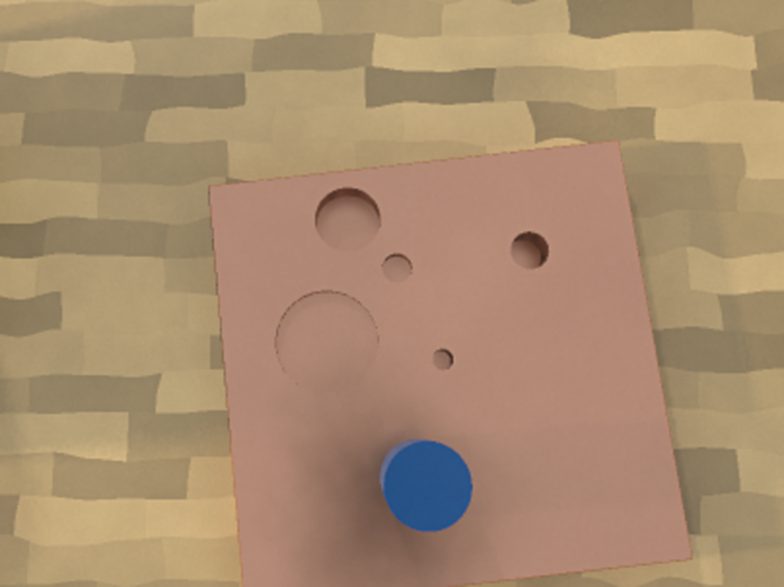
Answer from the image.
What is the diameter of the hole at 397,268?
0.012 m

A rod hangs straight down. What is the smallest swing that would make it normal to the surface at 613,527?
0°

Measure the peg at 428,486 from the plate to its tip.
0.041 m

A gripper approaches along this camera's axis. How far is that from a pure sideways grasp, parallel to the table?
81°

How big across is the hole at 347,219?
0.027 m

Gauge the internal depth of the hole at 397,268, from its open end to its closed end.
0.006 m

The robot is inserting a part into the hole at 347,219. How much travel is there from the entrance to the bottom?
0.013 m

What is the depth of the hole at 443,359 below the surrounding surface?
0.010 m

